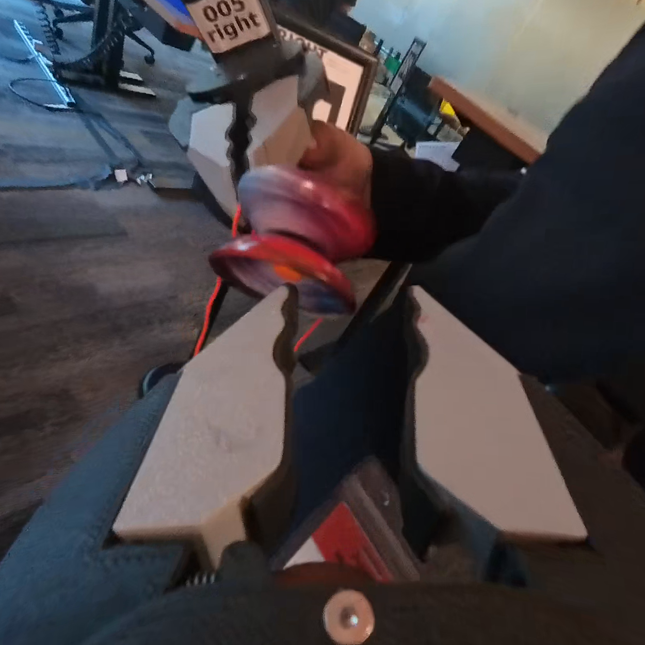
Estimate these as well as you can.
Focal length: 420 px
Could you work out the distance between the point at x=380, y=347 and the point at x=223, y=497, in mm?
approx 201 mm
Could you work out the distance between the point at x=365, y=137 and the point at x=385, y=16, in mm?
approx 1171 mm
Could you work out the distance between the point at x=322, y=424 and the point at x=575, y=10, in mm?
approx 3468 mm
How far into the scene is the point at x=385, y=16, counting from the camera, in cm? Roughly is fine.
Approximately 335 cm.
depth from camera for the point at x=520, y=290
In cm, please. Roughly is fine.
I'd say 21 cm.
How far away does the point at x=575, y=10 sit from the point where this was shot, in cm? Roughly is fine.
About 255 cm from the camera.
